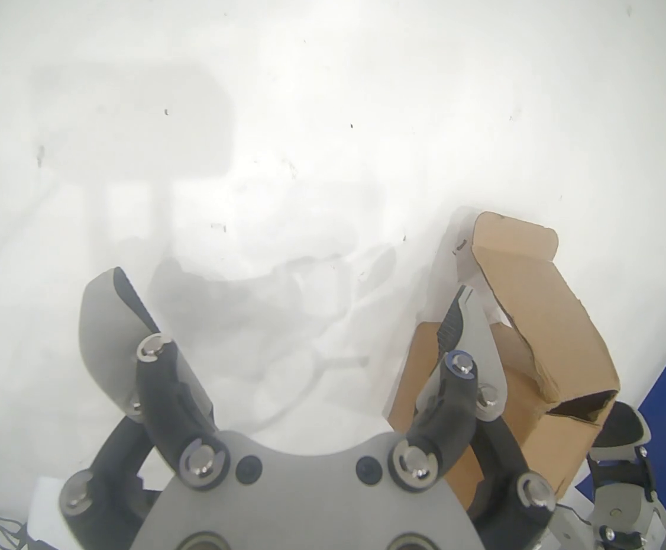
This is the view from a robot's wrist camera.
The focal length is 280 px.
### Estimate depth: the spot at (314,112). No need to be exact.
13 cm

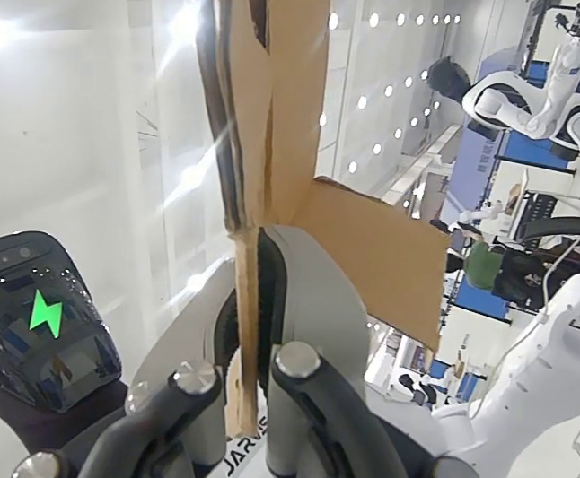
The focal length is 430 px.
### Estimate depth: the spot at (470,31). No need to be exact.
738 cm

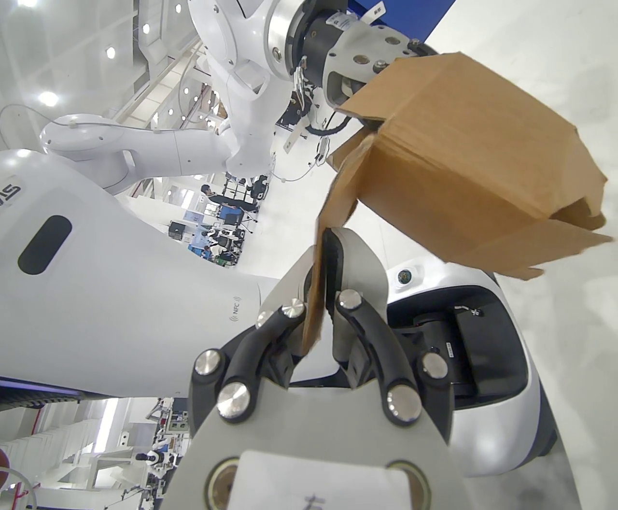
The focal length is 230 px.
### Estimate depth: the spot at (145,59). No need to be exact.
457 cm

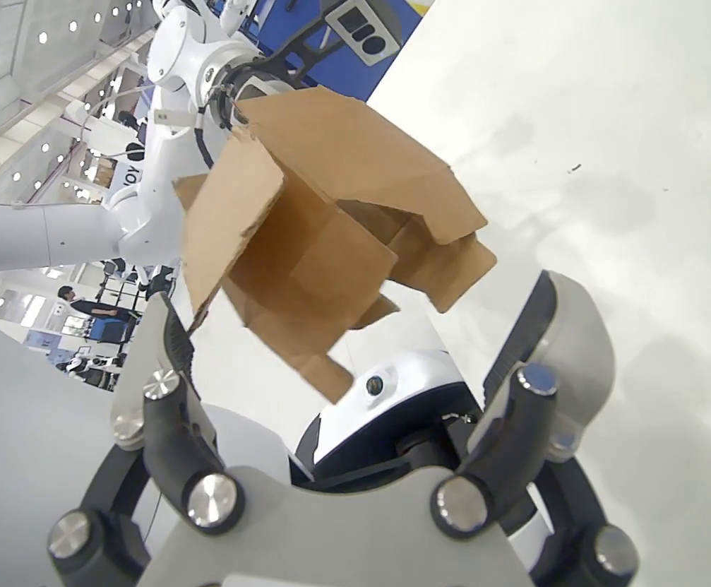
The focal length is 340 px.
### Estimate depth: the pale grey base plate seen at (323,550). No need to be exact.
5 cm

